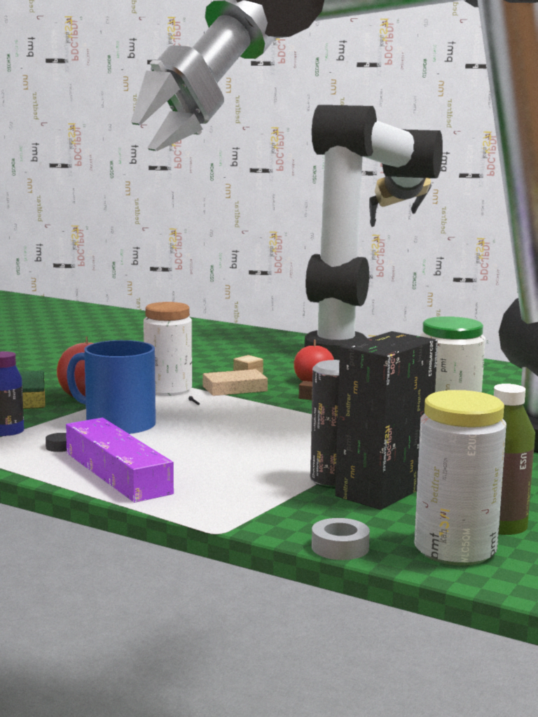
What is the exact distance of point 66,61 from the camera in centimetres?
377.9

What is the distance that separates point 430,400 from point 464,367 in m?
0.47

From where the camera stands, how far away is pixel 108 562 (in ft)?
10.42

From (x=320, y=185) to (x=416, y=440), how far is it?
2.69 meters

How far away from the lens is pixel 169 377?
151.7 cm

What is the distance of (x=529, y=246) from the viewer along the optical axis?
4.185 ft

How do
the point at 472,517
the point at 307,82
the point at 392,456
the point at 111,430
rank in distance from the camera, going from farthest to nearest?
the point at 307,82, the point at 111,430, the point at 392,456, the point at 472,517

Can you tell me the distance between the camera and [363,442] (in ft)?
3.72

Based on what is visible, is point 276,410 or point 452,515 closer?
point 452,515

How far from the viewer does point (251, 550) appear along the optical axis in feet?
3.46

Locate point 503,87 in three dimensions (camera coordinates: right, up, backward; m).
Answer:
(0.264, 0.305, -1.226)

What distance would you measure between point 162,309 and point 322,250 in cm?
32.7

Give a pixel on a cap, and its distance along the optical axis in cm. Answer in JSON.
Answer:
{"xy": [56, 442], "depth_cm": 129.3}

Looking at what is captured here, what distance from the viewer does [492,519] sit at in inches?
39.61

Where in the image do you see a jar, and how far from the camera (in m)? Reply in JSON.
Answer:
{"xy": [170, 346], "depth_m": 1.506}

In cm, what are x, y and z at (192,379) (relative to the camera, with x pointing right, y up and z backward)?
(-11.4, -3.2, -161.4)

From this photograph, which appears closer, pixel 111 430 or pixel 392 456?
pixel 392 456

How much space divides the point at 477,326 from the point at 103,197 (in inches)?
103.36

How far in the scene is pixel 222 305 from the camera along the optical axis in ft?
12.88
